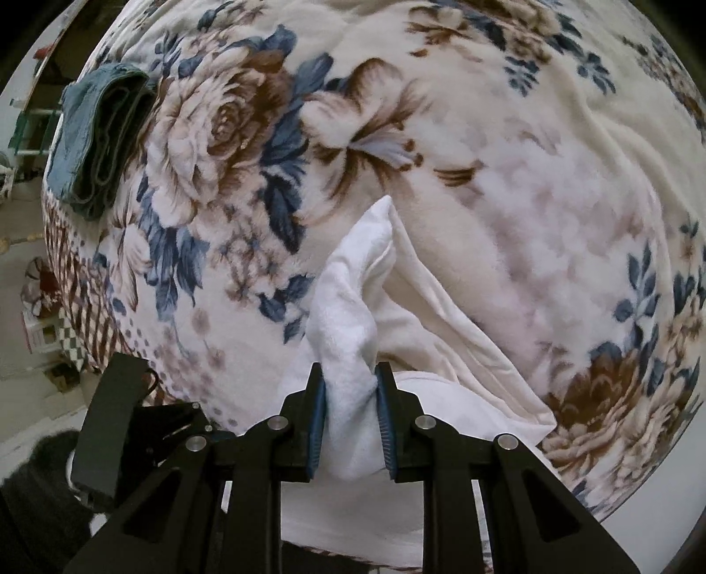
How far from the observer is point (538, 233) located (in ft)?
0.475

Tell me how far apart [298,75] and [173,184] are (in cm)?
15.2

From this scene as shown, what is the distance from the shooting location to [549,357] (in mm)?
155

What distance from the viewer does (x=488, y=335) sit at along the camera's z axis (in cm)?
16.5

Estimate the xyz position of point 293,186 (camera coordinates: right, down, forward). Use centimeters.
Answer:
(-4.2, -8.0, 17.6)

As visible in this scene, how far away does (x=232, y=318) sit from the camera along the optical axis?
21.0 centimetres

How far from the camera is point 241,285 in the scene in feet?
0.661

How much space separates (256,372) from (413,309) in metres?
0.140

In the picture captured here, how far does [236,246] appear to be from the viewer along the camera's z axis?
19.6cm

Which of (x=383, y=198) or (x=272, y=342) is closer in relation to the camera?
(x=383, y=198)

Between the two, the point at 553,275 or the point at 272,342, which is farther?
the point at 272,342

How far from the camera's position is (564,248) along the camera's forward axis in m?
0.141

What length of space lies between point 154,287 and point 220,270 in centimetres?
10.4

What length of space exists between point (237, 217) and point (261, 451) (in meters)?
0.178

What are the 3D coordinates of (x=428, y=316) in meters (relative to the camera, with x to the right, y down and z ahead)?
(0.048, 0.010, 0.168)

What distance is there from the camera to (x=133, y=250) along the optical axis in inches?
9.14
